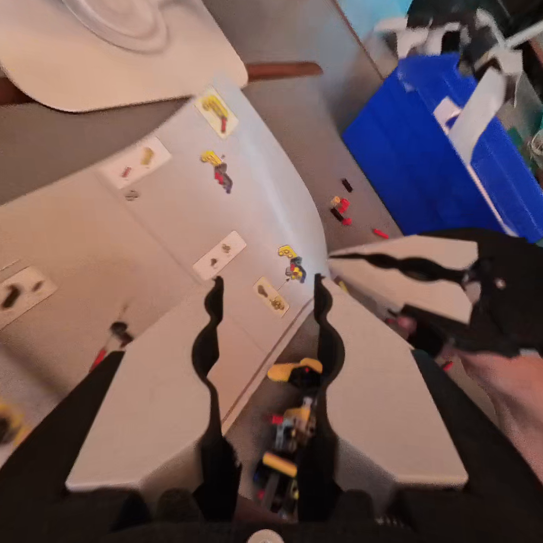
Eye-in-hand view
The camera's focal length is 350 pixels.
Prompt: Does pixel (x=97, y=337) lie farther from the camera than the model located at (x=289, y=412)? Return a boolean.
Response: False

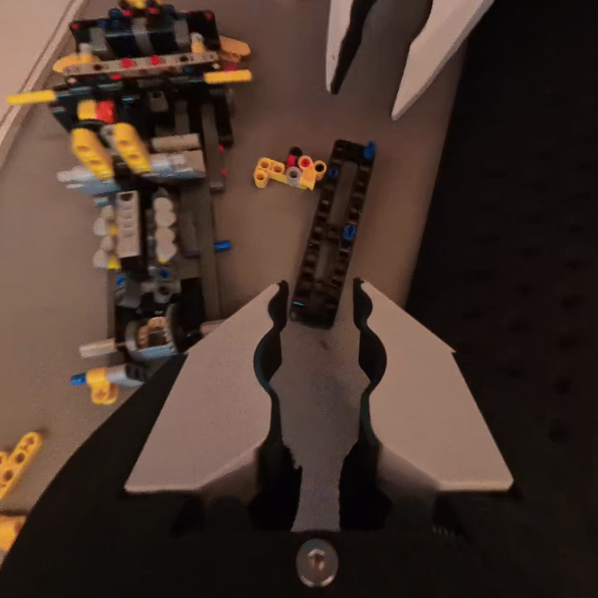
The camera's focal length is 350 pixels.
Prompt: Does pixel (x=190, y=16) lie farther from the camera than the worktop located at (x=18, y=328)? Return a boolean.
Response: True

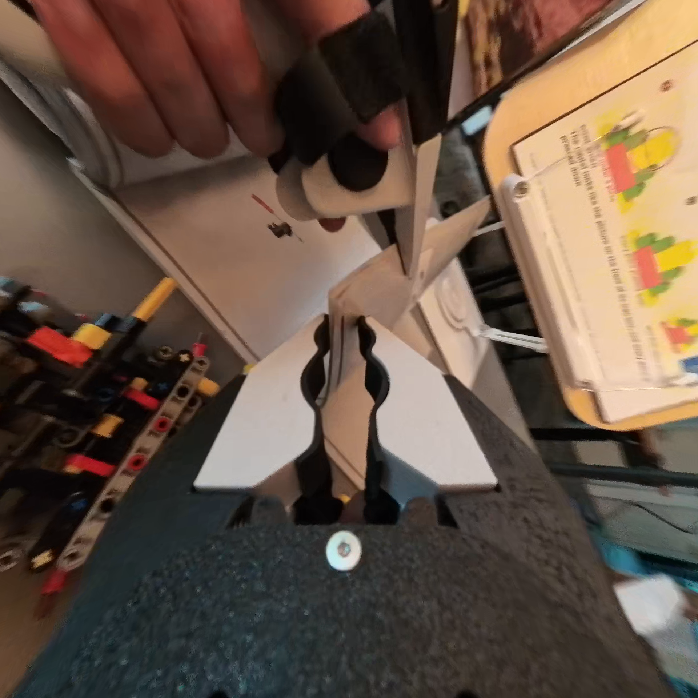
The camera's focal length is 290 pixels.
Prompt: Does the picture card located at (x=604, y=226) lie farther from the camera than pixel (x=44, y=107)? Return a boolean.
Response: True

